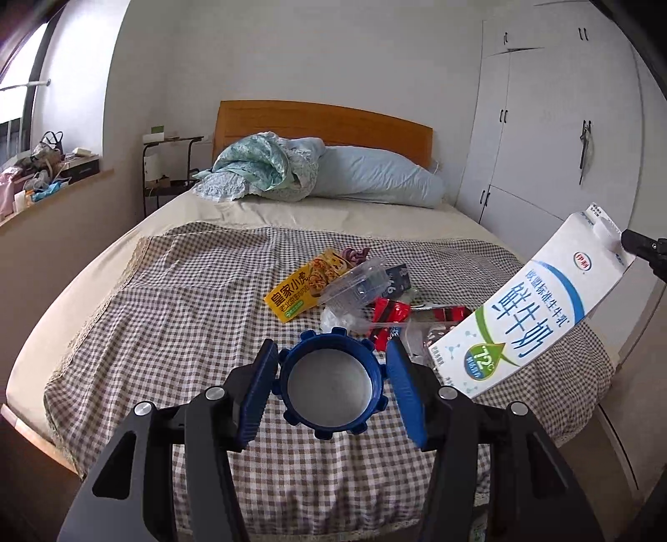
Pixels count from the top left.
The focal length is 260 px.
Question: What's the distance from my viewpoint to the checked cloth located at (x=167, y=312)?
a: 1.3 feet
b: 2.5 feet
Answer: a: 1.3 feet

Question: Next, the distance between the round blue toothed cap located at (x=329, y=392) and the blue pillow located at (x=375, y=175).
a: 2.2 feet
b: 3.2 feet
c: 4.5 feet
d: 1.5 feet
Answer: c: 4.5 feet

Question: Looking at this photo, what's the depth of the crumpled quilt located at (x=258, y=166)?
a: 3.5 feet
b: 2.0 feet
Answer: a: 3.5 feet

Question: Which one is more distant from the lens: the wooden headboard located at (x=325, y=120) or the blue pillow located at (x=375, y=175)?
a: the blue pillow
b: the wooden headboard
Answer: b: the wooden headboard

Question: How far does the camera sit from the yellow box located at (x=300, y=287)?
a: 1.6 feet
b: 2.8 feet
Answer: a: 1.6 feet

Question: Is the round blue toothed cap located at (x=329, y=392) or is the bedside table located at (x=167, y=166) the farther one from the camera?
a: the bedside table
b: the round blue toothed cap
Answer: a: the bedside table

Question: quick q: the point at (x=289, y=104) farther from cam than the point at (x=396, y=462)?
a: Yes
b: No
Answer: a: Yes

